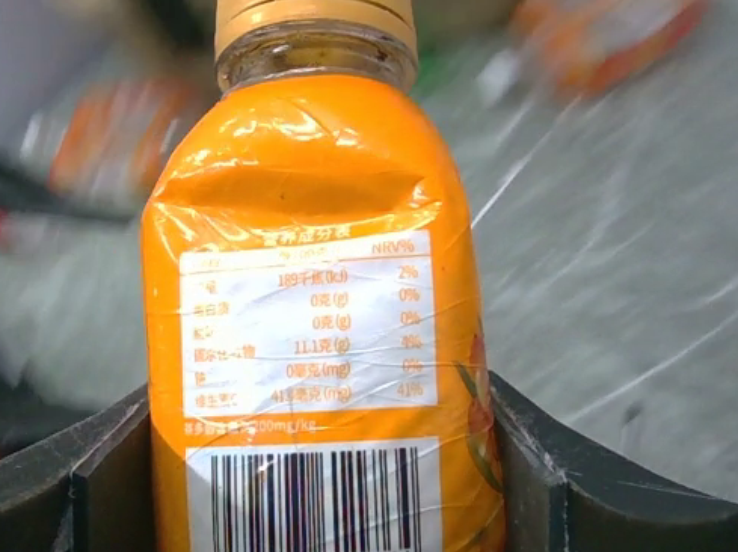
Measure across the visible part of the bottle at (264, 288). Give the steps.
Actual size ≈ 5.6 cm
Endpoints: (145, 298), (476, 273)
Size in the image = √((476 − 145)² + (298 − 273)²) = 332 px
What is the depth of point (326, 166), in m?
0.107
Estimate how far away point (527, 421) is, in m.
0.106
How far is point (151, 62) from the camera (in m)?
0.619
